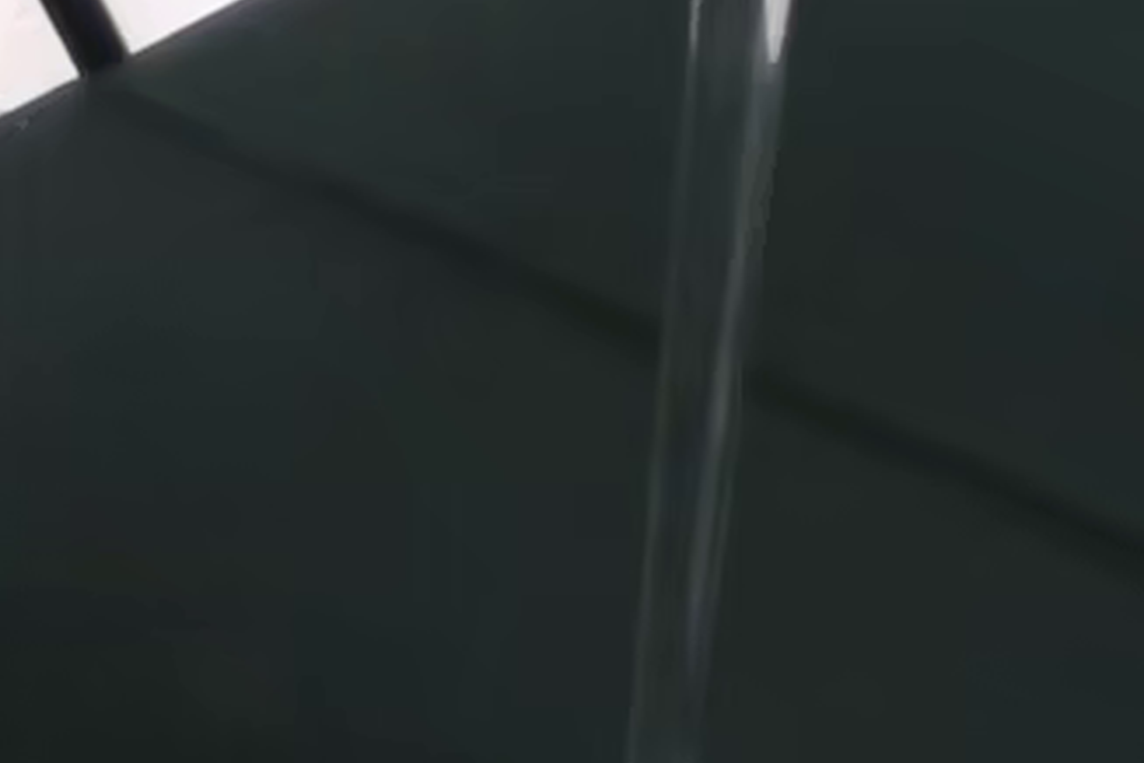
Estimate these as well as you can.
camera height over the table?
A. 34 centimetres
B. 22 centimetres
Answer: A
